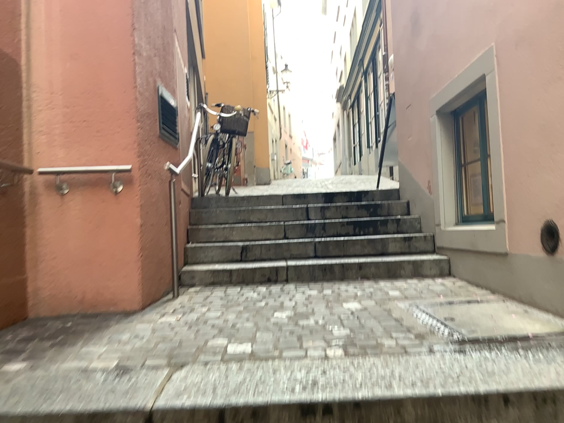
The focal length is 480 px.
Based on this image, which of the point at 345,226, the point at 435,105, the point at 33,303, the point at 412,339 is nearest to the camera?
the point at 412,339

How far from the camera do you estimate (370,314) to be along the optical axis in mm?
2496

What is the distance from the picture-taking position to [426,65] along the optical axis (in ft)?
13.3

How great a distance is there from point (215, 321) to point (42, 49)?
1.87 m

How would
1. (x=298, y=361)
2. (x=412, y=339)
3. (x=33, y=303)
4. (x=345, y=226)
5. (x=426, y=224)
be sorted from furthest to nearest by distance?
(x=345, y=226)
(x=426, y=224)
(x=33, y=303)
(x=412, y=339)
(x=298, y=361)

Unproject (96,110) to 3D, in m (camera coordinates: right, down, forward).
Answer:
(-1.09, -0.59, 2.81)

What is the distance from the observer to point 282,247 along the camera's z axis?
416 centimetres

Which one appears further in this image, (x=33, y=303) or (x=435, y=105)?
(x=435, y=105)

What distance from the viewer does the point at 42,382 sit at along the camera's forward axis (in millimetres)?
1667

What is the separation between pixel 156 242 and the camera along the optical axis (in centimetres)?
311

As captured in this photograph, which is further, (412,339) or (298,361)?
(412,339)

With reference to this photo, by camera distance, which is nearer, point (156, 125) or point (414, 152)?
point (156, 125)

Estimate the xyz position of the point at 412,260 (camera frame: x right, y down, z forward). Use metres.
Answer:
(1.01, 0.38, 3.72)

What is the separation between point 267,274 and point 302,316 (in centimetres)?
124

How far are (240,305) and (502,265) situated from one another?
5.11 ft

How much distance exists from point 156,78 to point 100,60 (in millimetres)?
547

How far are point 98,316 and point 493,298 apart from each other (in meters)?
2.25

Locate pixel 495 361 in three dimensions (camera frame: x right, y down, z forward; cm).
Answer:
(75, 53, 170)

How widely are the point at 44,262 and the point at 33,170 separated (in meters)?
0.53

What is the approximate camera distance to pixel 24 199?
2.73 meters

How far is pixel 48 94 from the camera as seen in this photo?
279 cm

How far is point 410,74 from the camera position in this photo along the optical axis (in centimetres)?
451

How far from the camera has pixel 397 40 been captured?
498cm
